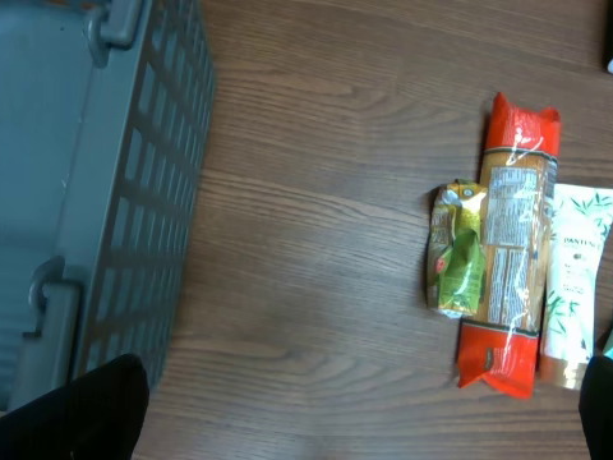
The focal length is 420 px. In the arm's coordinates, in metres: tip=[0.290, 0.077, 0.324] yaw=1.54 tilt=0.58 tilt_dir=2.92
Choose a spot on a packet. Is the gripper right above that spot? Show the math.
Packet: pixel (454, 248)
Where the gripper would land: (316, 300)
Gap right in the picture ≈ 0.128 m
Gap up in the picture ≈ 0.052 m
Picture right, in the arm's axes = (cos(yaw), sin(yaw)) = (cos(1.54), sin(1.54)) = (0.031, 1.000)
Picture up, in the arm's axes = (-sin(yaw), cos(yaw)) = (-1.000, 0.031)
Move = gap right × picture right + gap up × picture up = 0.128 × (0.031, 1.000) + 0.052 × (-1.000, 0.031) = (-0.048, 0.130) m
Goal = tip + move = (0.290, 0.077) + (-0.048, 0.130) = (0.242, 0.207) m
Length of the move = √((-0.048)² + 0.130²) = 0.139 m
Lined up (within 0.02 m)? 0.139 ≥ 0.02, so no
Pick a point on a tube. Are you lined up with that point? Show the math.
Tube: pixel (584, 206)
Where the gripper would land: (316, 300)
Gap right in the picture ≈ 0.282 m
Gap up in the picture ≈ 0.101 m
Picture right, in the arm's axes = (cos(yaw), sin(yaw)) = (cos(1.54), sin(1.54)) = (0.031, 1.000)
Picture up, in the arm's axes = (-sin(yaw), cos(yaw)) = (-1.000, 0.031)
Move = gap right × picture right + gap up × picture up = 0.282 × (0.031, 1.000) + 0.101 × (-1.000, 0.031) = (-0.092, 0.285) m
Goal = tip + move = (0.290, 0.077) + (-0.092, 0.285) = (0.198, 0.362) m
Length of the move = √((-0.092)² + 0.285²) = 0.299 m
Lined up (within 0.02 m)? 0.299 ≥ 0.02, so no
